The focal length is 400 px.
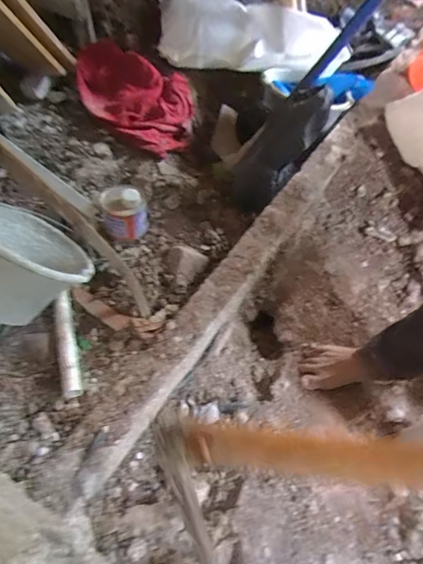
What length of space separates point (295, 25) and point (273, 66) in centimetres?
13.0

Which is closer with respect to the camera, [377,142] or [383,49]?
[377,142]

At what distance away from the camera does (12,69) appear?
1102 millimetres

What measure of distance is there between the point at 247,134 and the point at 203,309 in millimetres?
583

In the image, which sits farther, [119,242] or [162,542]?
[119,242]

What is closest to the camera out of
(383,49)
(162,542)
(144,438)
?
(162,542)

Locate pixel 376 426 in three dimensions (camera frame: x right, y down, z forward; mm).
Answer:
(342, 300, 831)

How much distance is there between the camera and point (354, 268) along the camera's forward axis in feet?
3.272

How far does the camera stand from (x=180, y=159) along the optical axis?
1.118 metres

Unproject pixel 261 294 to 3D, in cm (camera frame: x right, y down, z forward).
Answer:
(12.0, 3.0, 95.5)

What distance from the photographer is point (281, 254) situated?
3.235ft

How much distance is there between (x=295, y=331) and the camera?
906mm

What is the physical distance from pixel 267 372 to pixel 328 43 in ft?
3.446

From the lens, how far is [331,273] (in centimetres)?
96.9

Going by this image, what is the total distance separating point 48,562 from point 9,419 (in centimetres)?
35.7

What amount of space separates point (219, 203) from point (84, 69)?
54.0 centimetres

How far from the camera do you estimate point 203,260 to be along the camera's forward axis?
0.957 metres

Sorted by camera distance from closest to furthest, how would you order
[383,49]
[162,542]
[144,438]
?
[162,542] → [144,438] → [383,49]

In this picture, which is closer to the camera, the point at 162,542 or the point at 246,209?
the point at 162,542

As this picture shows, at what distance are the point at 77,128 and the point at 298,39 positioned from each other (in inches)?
27.88

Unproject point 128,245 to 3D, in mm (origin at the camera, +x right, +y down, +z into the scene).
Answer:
(-190, -83, 912)

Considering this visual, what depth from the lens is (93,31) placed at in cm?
120.3

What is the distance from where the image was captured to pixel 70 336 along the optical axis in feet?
2.525
